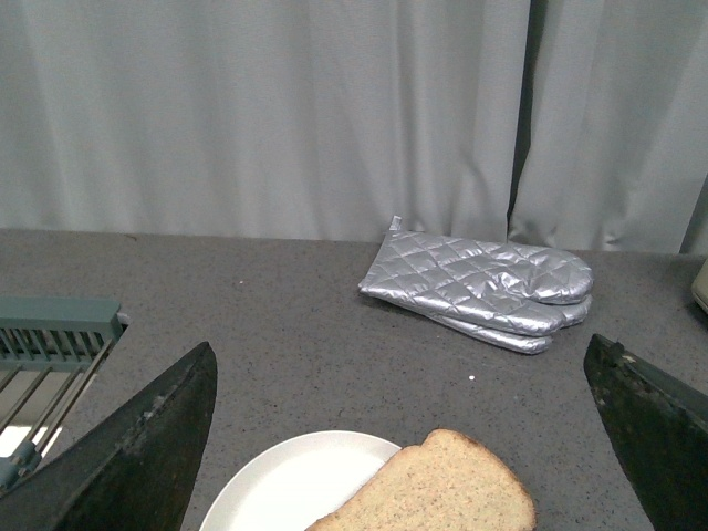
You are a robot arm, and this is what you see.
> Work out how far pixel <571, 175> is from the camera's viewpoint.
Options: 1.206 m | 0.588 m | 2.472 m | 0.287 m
0.588 m
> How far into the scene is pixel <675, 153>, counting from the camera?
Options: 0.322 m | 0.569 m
0.569 m
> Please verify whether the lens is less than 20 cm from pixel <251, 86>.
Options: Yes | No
No
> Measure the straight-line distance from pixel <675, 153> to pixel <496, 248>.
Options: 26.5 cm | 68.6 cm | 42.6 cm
26.5 cm
